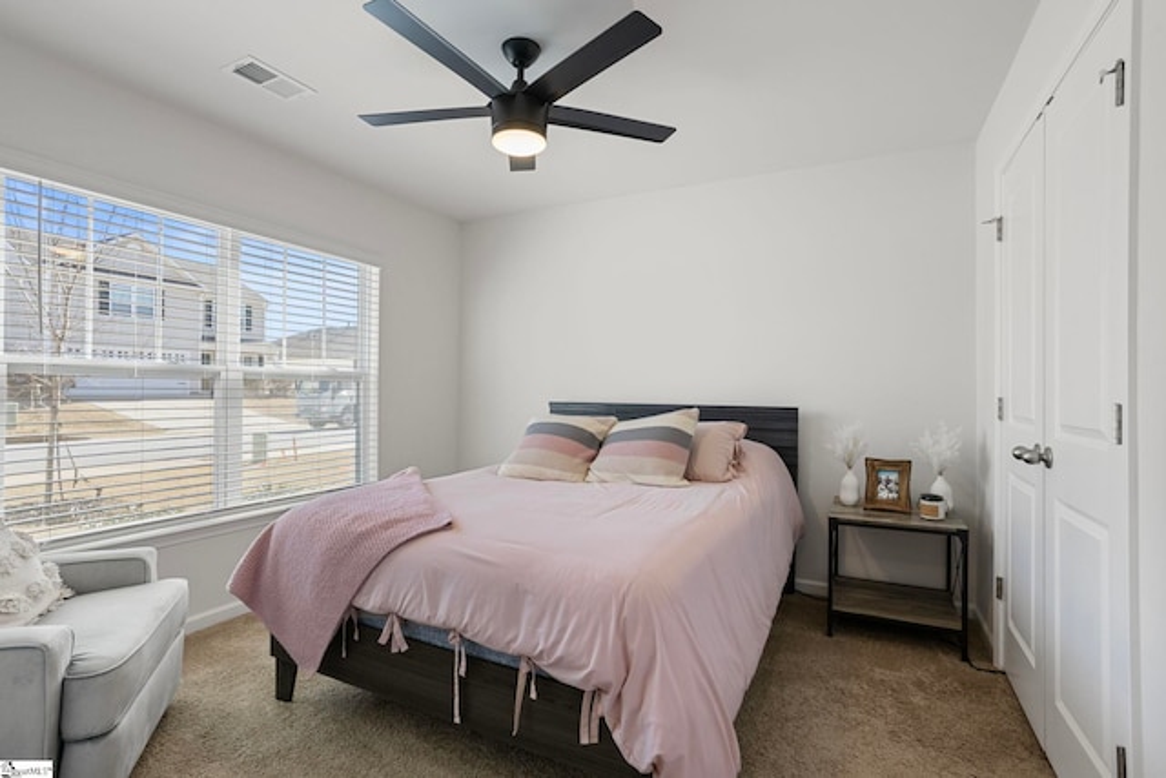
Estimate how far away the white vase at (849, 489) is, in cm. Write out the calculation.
Opposite edges: (849, 468), (848, 506)
Physical size ≈ 19.9 cm
Size in the image = √((849 - 848)² + (506 - 468)²) = 38 px
Focal length ≈ 550 px
Distance from the camera = focal length · physical size / size in the image = 550 · 19.9 / 38 = 288.0 cm
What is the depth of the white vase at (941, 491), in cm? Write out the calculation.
Opposite edges: (935, 474), (952, 509)
Physical size ≈ 18.7 cm
Size in the image = √((952 - 935)² + (509 - 474)²) = 39 px
Distance from the camera = focal length · physical size / size in the image = 550 · 18.7 / 39 = 263.7 cm
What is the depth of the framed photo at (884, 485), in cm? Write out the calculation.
Opposite edges: (887, 458), (887, 512)
Physical size ≈ 27.5 cm
Size in the image = 512 - 458 = 54 px
Distance from the camera = focal length · physical size / size in the image = 550 · 27.5 / 54 = 280.1 cm
